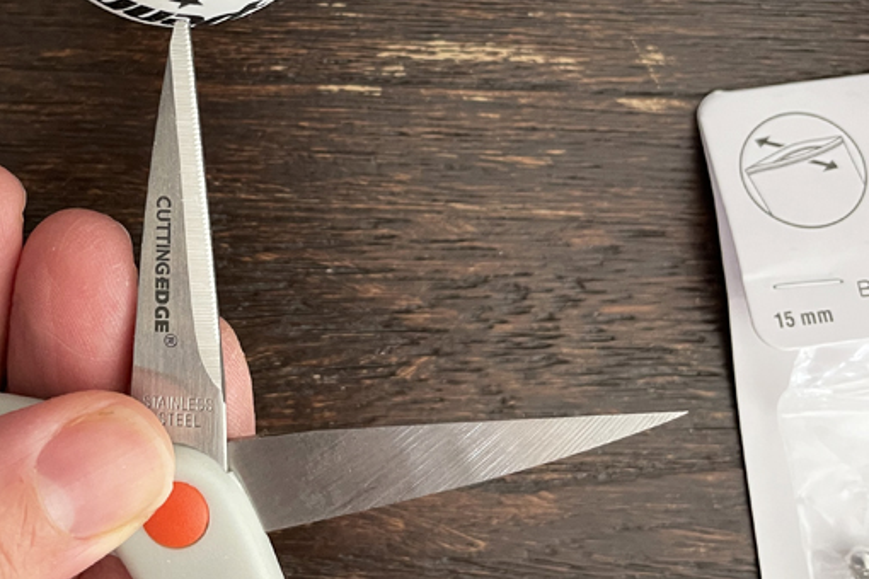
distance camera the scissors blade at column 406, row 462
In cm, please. Approx. 20.2cm
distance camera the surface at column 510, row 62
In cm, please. Approx. 23.3cm
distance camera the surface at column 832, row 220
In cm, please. Approx. 23.2cm
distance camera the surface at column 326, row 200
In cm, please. Approx. 23.0cm
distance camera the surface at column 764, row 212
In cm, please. Approx. 23.1cm
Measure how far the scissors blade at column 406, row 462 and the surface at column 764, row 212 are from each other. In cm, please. Approx. 6.5cm
